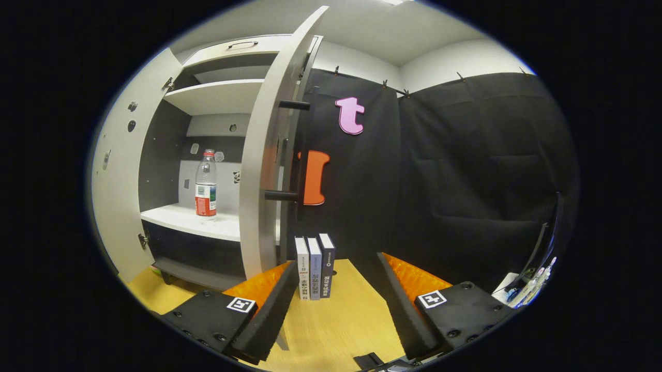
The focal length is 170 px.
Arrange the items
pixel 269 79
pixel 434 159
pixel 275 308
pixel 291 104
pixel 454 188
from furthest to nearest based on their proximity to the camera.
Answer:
pixel 434 159
pixel 454 188
pixel 291 104
pixel 269 79
pixel 275 308

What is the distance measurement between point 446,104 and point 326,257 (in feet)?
3.994

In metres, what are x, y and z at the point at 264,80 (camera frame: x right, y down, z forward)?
(-0.064, -0.119, 0.115)

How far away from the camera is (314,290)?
563 mm

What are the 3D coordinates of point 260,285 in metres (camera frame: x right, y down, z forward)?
(-0.052, 0.079, 0.093)

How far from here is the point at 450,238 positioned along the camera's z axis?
0.710 meters

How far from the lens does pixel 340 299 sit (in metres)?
0.593

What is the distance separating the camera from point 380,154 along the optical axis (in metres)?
1.064

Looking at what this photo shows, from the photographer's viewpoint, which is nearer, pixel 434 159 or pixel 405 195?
pixel 434 159

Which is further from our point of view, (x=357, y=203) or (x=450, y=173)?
(x=357, y=203)

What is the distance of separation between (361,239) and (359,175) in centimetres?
49.9

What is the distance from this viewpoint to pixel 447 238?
2.398 ft

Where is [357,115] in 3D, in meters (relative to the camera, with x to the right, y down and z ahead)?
(0.180, -0.576, 1.011)

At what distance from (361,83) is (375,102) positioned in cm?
21.5

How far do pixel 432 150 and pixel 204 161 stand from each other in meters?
1.152

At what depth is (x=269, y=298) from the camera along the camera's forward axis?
7.7 cm

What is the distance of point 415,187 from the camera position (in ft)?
3.237

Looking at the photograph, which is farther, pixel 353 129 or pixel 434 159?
pixel 353 129

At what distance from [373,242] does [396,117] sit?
1.079 meters

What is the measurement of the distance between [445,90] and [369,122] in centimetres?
65.4

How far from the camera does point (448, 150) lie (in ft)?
2.546

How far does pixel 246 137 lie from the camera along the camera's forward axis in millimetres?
117

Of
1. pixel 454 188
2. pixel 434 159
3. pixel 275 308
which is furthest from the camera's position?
pixel 434 159
